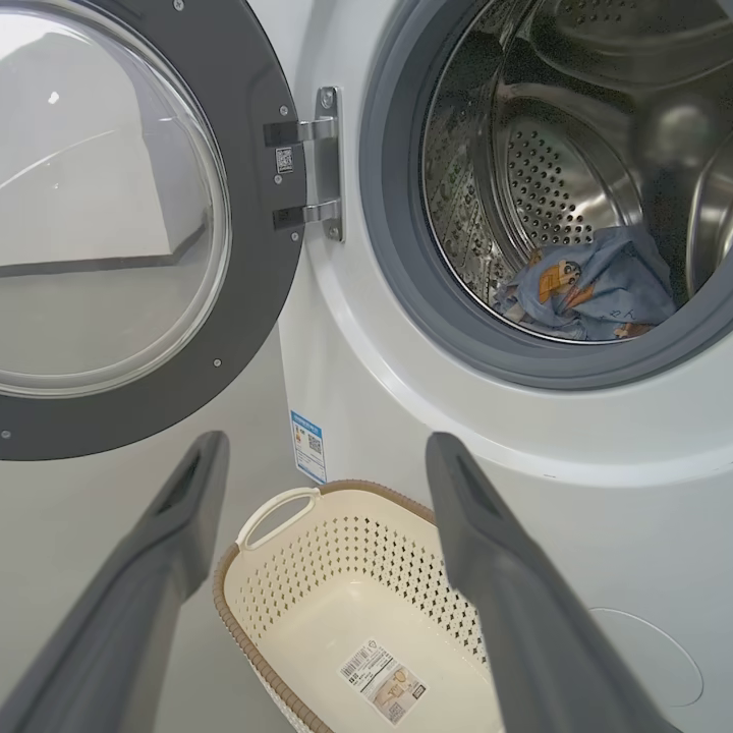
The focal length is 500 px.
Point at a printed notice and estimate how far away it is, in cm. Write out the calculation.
Position in the image: (377, 675)
Opposite edges: (365, 699), (400, 662)
Span in pixels = sqrt((400 - 365)^2 + (699 - 662)^2) = 51 px
Actual span ≈ 4.8 cm
Distance from the camera = focal length * actual span / span in pixels = 500 * 4.8 / 51 = 47.1 cm
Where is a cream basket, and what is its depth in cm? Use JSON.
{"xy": [327, 586], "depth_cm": 57.7}
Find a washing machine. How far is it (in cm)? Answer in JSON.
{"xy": [19, 196], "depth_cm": 35.4}
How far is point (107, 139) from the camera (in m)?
0.362
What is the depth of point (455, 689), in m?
0.475
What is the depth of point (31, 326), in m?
0.396
